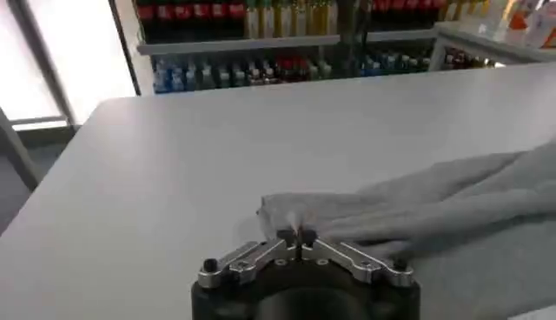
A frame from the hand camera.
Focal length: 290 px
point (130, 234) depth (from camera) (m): 0.289
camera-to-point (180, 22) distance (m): 1.185
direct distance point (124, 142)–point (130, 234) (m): 0.199
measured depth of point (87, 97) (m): 1.824
